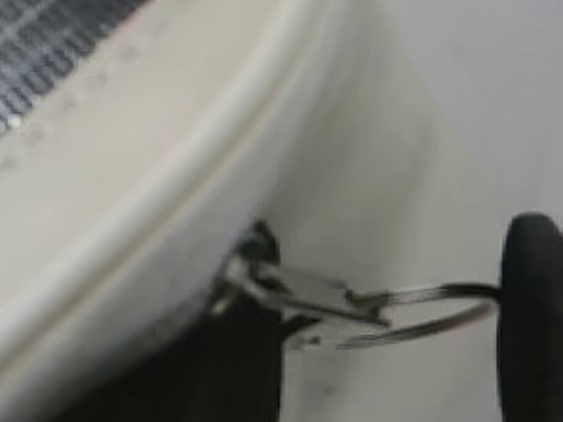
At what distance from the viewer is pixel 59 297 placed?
0.081 meters

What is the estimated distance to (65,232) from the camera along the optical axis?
0.082m

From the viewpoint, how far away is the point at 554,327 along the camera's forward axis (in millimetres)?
89

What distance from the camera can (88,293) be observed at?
0.081 m

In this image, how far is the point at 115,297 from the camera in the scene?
8.2 centimetres

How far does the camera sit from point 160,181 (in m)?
0.082

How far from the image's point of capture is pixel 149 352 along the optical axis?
0.299 ft

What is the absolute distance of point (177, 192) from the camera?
0.082 m
